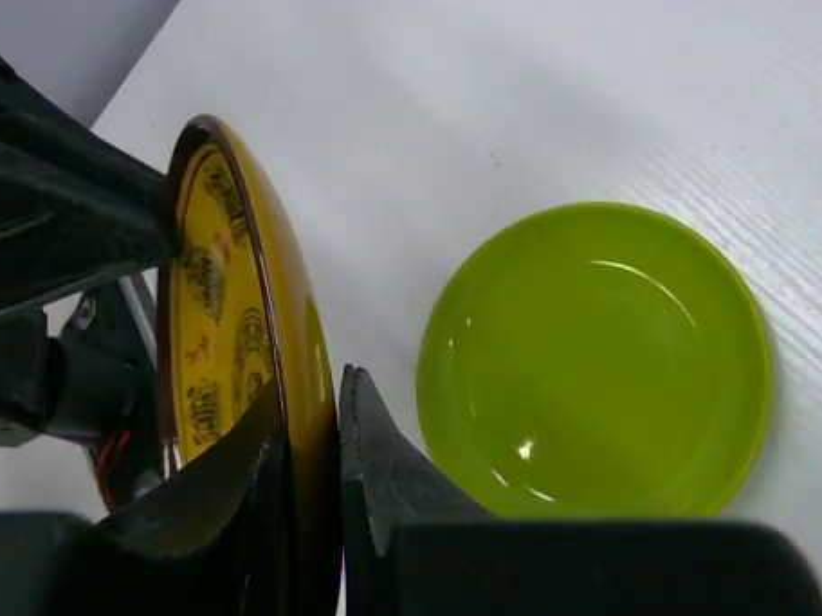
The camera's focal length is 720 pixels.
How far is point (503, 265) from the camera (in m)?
0.33
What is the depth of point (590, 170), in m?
0.33
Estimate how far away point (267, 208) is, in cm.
13.3
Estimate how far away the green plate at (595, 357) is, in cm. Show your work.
Physical size ≈ 14.6 cm
Edges: (420, 360), (770, 360)
Apparent size = 770 - 420 = 350 px
Distance from the camera = focal length × physical size / apparent size = 720 × 14.6 / 350 = 30.0 cm
